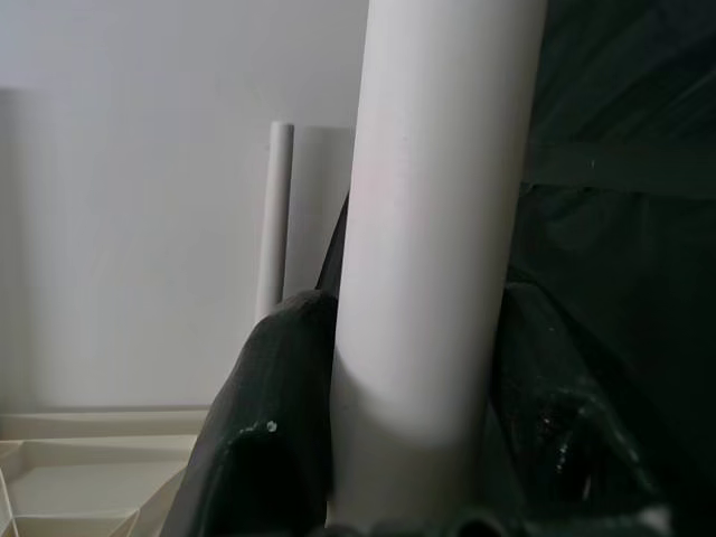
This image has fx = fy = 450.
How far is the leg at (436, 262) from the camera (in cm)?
7.5
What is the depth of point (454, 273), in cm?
6.9
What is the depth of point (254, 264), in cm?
58.2
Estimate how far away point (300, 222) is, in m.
0.579
